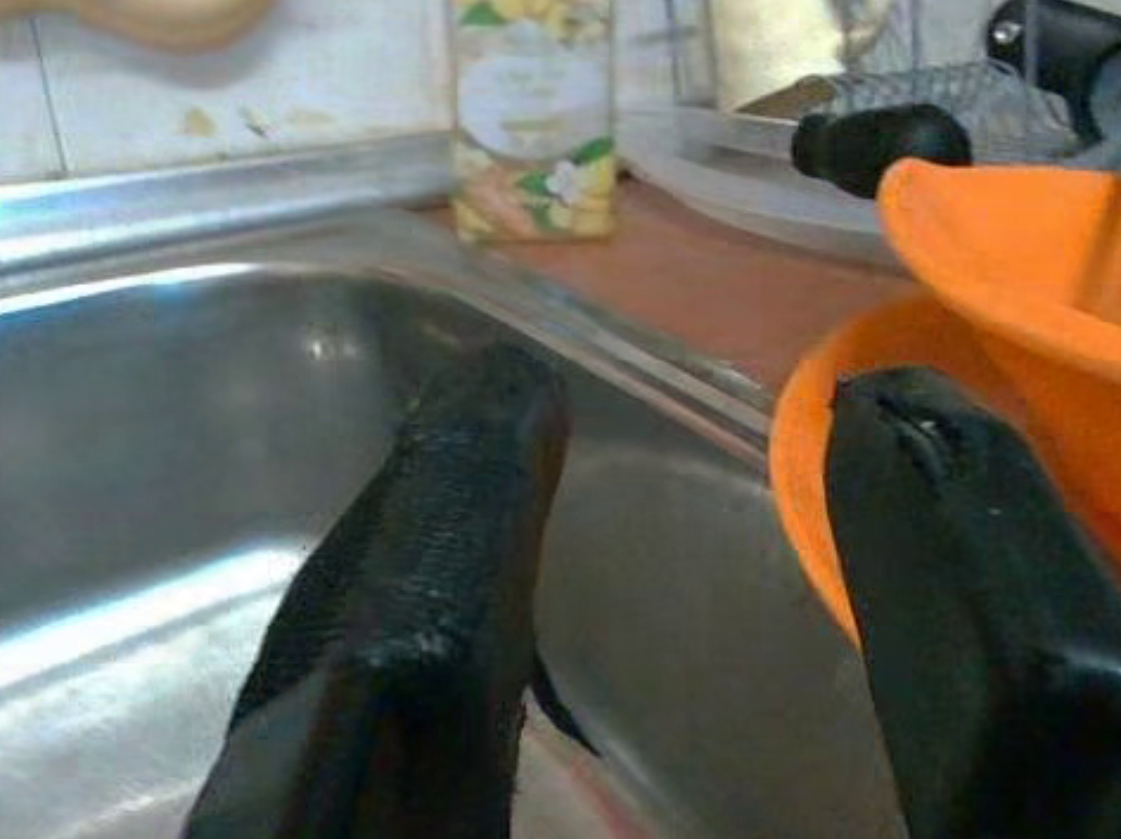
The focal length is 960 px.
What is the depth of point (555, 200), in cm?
43.1
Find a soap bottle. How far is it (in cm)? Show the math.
Location: (532, 3)
Opposite edges: (451, 20), (612, 18)
Apparent size = √((612 − 451)² + (20 − 18)²) = 161 px
Physical size ≈ 6.9 cm
Distance from the camera = focal length × physical size ÷ apparent size = 960 × 6.9 ÷ 161 = 41.1 cm
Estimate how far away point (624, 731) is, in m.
0.33
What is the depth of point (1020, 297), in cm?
16.0
